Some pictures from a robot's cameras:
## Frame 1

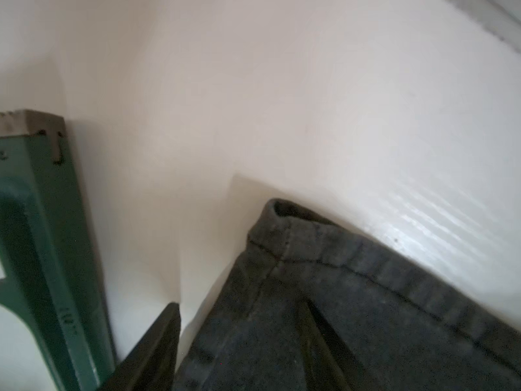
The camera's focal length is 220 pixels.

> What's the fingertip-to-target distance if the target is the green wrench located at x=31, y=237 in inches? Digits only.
3.3
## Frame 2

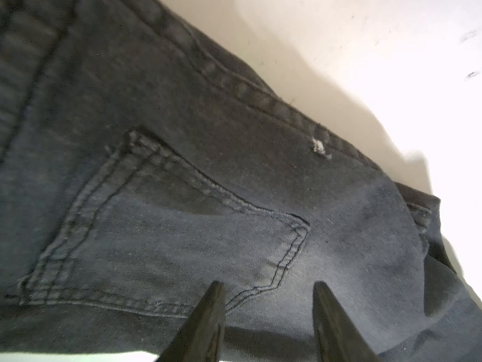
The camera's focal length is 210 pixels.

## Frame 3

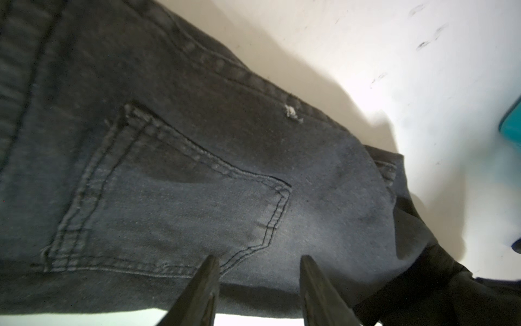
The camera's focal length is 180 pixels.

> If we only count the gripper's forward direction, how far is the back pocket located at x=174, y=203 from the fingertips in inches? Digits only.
1.5
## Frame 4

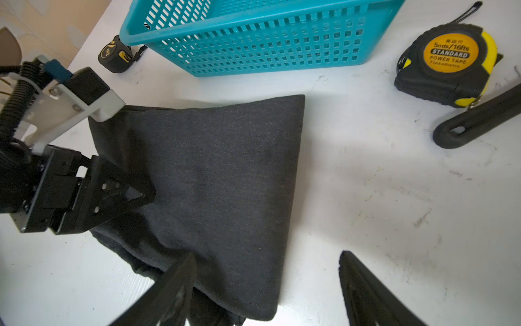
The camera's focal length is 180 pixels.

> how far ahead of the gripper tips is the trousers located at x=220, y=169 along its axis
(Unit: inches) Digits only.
4.4
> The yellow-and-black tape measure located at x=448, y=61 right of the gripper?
yes
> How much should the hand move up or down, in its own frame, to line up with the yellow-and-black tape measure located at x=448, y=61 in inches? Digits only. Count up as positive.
+3.4
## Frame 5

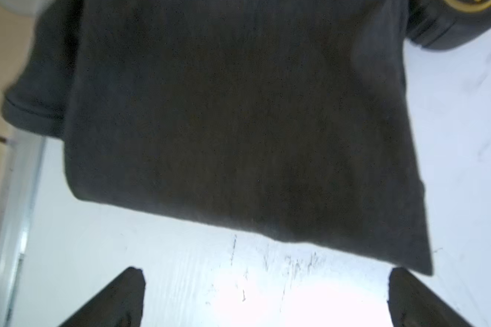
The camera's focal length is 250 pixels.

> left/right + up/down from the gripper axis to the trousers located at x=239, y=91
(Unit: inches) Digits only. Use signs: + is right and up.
(-0.6, +1.8)
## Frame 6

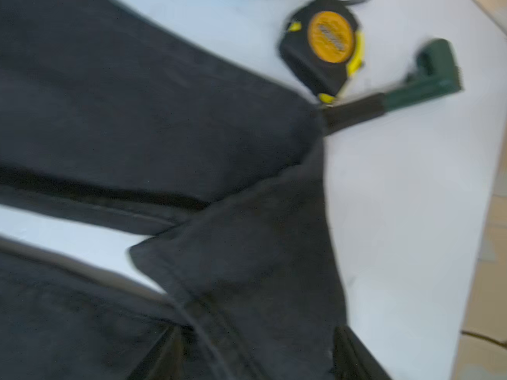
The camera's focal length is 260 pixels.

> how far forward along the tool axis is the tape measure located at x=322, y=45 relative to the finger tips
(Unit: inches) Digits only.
7.5
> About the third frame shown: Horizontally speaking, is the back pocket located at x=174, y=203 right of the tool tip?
no
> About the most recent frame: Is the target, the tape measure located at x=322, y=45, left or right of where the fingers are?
right
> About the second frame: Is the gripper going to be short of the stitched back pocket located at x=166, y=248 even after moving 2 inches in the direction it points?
no
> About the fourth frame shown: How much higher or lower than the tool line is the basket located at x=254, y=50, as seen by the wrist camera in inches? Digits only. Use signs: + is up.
+3.8
